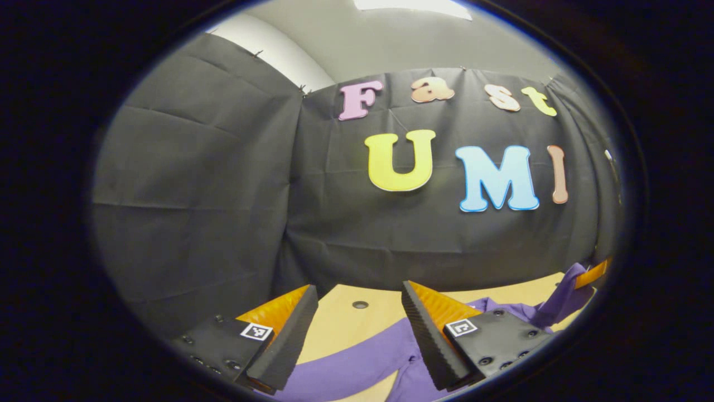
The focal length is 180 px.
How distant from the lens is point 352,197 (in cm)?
95.0

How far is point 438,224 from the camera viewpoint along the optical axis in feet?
2.362

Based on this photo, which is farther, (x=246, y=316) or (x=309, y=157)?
(x=309, y=157)

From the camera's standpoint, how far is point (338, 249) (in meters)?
0.917

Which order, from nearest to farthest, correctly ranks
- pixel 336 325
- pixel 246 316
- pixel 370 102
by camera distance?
pixel 246 316 → pixel 336 325 → pixel 370 102

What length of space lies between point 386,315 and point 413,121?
3.517 feet

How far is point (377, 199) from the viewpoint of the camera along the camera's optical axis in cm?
88.1

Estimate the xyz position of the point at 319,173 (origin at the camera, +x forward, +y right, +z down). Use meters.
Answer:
(1.091, -0.231, -0.220)

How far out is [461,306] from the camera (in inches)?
3.42

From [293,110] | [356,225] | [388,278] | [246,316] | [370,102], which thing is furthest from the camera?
[293,110]

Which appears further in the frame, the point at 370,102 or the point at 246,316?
the point at 370,102

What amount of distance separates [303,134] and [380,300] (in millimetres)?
1323

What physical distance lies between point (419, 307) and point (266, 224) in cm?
106.8

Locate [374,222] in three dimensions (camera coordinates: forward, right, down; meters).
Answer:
(0.862, 0.088, 0.099)

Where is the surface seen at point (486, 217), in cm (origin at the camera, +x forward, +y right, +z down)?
(62.2, 56.3, 6.3)

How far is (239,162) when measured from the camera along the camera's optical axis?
2.637 ft

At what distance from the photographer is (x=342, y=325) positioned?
41.7 cm

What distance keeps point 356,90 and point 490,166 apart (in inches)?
45.60

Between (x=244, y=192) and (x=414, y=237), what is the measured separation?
91.4 cm

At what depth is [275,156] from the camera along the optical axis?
3.537 feet

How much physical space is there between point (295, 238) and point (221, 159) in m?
0.692

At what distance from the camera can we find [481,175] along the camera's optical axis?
25.81 inches

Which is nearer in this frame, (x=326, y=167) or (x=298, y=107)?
(x=326, y=167)
